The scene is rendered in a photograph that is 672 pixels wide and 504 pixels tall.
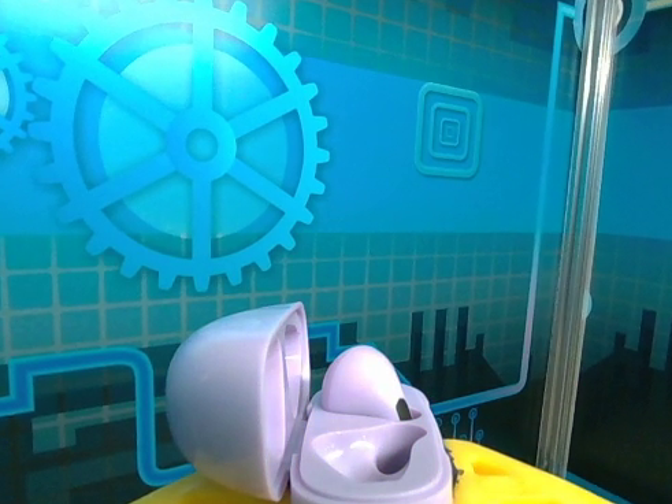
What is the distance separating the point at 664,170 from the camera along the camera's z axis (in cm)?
73.9

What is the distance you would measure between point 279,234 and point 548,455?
0.631m

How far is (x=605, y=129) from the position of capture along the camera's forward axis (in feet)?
2.660

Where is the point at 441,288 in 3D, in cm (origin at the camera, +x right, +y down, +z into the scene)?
(14.6, 5.0, 72.8)

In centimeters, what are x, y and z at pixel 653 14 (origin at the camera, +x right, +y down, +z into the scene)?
(45.6, -34.1, 74.8)

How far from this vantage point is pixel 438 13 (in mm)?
670

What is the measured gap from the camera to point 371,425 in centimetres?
7.4

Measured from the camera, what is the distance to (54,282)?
48.0 centimetres

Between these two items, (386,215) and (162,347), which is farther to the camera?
(386,215)

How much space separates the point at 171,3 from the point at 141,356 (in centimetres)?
33.4

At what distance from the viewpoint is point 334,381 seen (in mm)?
82

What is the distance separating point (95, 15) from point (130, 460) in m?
0.413

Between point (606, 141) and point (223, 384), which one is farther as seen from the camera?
point (606, 141)

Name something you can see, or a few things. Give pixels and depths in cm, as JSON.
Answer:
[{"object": "lid", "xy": [237, 392], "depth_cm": 5.9}]

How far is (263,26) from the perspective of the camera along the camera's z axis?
55.6 cm

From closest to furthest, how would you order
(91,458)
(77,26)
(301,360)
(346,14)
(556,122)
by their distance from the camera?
(301,360) < (77,26) < (91,458) < (346,14) < (556,122)

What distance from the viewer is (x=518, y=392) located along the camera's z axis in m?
0.843

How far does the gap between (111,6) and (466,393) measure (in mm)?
648
